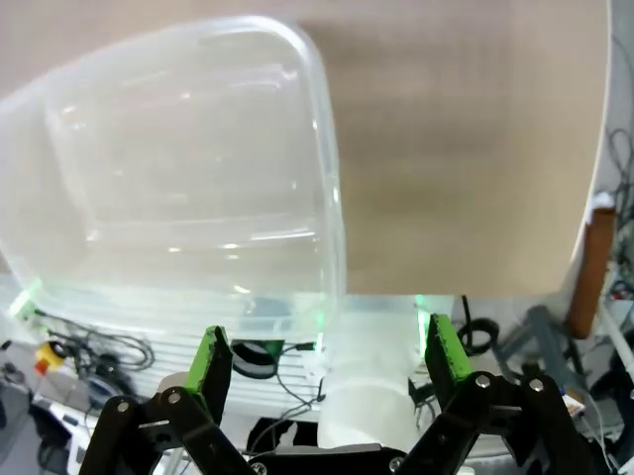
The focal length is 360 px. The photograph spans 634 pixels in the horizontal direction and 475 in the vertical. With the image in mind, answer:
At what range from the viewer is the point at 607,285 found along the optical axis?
124.3cm

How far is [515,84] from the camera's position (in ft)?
0.727

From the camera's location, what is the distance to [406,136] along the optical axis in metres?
0.257

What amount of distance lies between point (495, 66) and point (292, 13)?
5.99 inches

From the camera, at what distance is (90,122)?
27.9 centimetres

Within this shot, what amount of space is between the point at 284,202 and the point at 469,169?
0.154 m

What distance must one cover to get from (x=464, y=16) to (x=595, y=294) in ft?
5.082

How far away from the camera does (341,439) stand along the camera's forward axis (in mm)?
324

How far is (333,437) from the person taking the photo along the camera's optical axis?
0.332 metres

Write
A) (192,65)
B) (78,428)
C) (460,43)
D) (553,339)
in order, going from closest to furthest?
1. (460,43)
2. (192,65)
3. (78,428)
4. (553,339)

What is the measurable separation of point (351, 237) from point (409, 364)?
0.194 metres

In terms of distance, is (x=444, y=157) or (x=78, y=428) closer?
(x=444, y=157)

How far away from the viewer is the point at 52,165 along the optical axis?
0.985ft

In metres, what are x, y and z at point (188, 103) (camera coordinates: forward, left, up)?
(0.263, 0.104, 0.115)

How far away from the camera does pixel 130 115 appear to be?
0.273 m

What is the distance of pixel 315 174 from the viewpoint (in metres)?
0.283

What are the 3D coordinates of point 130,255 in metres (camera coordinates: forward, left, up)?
(0.335, 0.192, -0.011)

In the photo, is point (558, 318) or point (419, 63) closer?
point (419, 63)

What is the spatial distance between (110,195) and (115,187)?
0.040 ft

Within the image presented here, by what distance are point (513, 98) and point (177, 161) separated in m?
0.280

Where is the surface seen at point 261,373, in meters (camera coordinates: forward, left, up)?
(0.500, 0.083, -0.188)

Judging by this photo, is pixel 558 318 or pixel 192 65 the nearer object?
pixel 192 65

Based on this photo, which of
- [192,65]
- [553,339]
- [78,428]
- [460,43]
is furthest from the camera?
[553,339]
